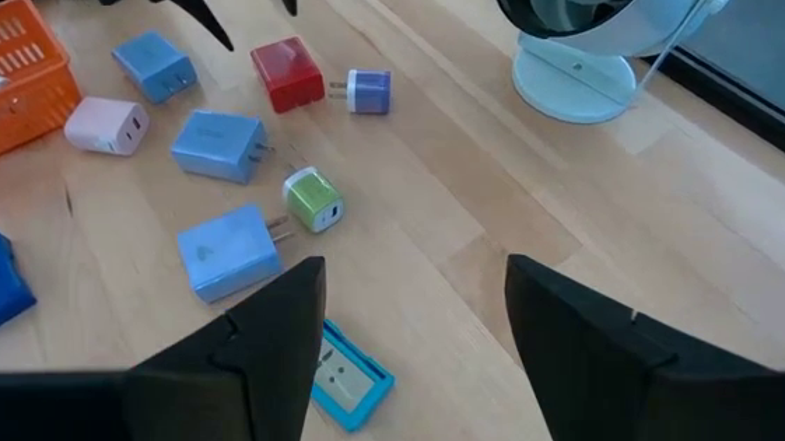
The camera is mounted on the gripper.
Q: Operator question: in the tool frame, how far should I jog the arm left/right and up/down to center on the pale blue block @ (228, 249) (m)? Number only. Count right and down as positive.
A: -0.105, 0.076
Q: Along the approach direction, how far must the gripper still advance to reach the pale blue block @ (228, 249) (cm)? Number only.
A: 16.2
